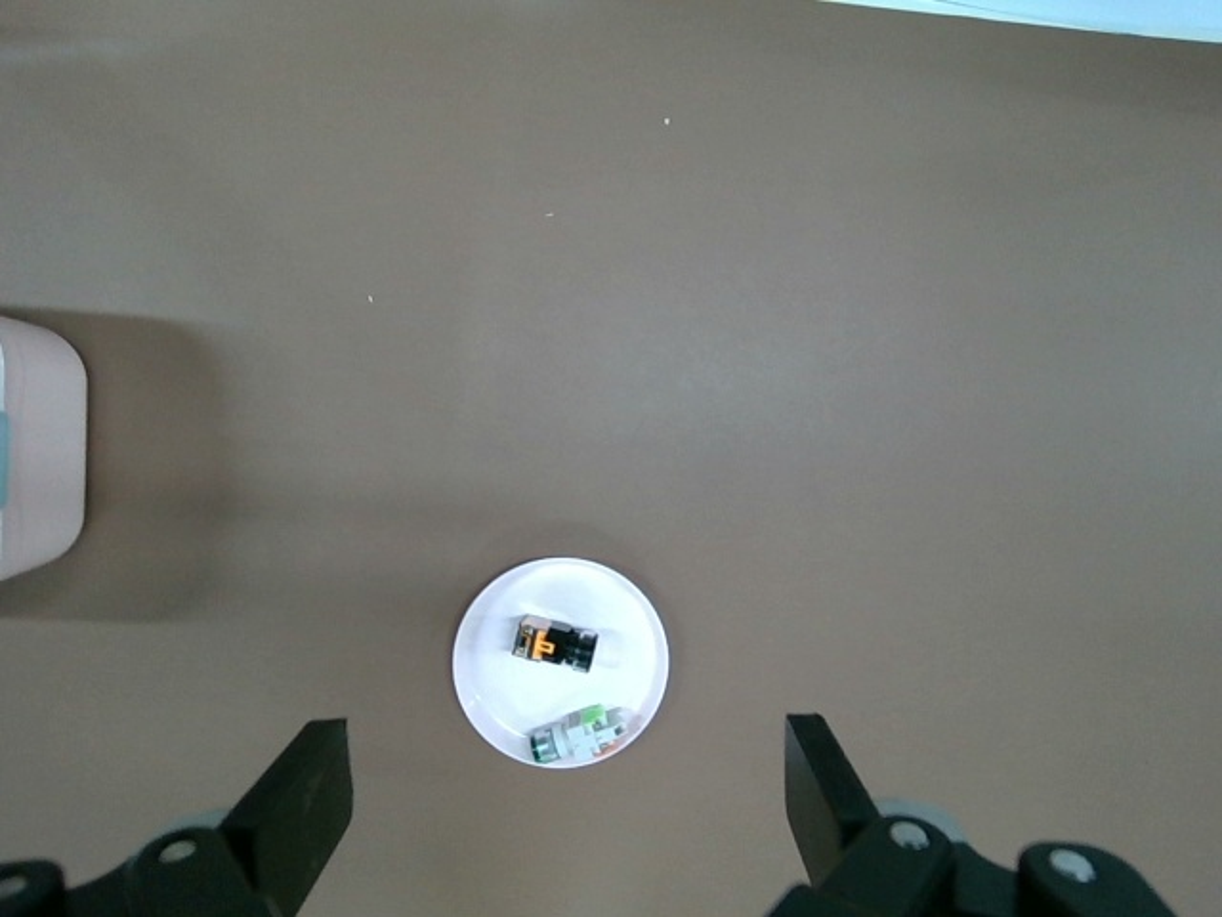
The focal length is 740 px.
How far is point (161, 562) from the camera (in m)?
0.62
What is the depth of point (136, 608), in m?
0.63
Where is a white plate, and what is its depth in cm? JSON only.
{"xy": [510, 696], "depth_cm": 64.8}
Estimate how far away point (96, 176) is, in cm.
60.4
